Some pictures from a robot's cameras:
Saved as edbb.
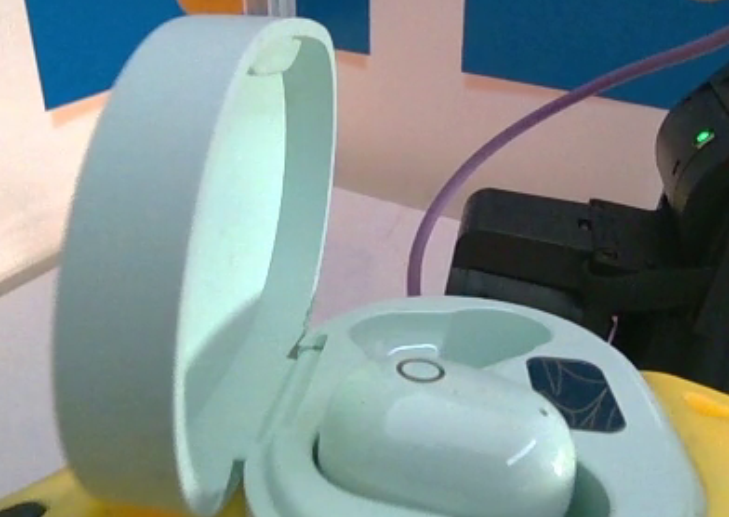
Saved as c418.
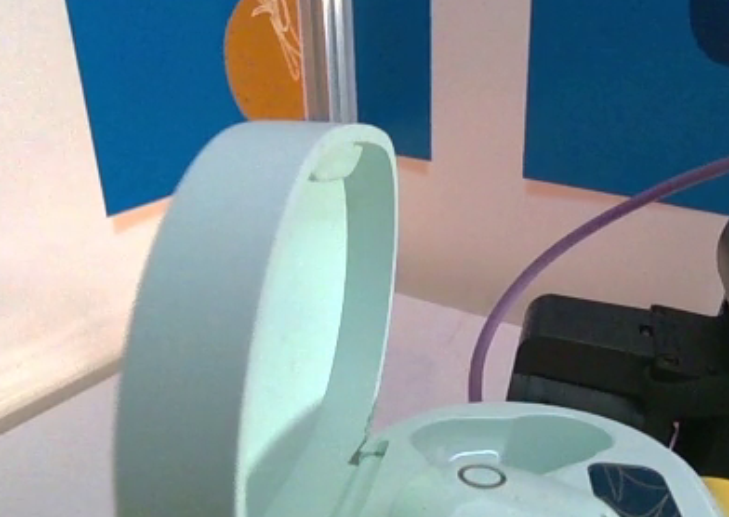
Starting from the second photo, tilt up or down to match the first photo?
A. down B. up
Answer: A
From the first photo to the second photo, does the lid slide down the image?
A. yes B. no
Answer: A
